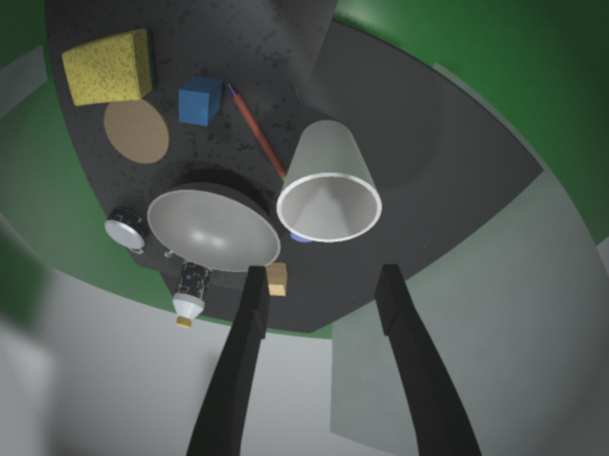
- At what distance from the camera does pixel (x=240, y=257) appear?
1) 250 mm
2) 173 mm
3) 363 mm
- 3
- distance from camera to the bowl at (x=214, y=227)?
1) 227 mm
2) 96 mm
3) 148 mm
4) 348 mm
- 4
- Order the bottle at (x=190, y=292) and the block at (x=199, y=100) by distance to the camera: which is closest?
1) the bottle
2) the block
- 2
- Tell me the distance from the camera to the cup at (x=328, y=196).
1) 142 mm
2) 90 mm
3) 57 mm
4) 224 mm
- 4
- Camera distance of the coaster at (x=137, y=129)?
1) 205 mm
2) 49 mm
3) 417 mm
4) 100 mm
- 1
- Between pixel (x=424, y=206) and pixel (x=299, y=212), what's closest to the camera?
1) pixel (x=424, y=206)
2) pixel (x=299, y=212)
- 2
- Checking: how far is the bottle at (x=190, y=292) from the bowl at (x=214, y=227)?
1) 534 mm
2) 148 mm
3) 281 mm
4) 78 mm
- 2
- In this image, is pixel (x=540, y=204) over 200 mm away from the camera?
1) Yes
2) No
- 1
